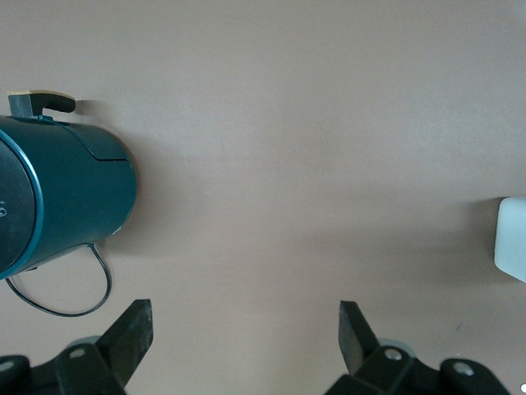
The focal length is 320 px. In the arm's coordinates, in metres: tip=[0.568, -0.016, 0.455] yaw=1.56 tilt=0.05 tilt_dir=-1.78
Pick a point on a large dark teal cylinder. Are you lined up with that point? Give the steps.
Large dark teal cylinder: at (68, 184)
Spot straight below the gripper: (271, 214)
Offset right in the image ≈ -0.266 m
Offset up in the image ≈ 0.068 m
Image right, in the arm's axes = (cos(yaw), sin(yaw)) = (cos(1.56), sin(1.56)) = (0.011, 1.000)
Image up, in the arm's axes = (-sin(yaw), cos(yaw)) = (-1.000, 0.011)
Move = offset right × image right + offset up × image up = -0.266 × (0.011, 1.000) + 0.068 × (-1.000, 0.011) = (-0.071, -0.265) m
New position = tip + move = (0.568, -0.016) + (-0.071, -0.265) = (0.497, -0.281) m
Length of the move = √((-0.071)² + (-0.265)²) = 0.274 m
Lined up (within 0.02 m)? 0.274 ≥ 0.02, so no
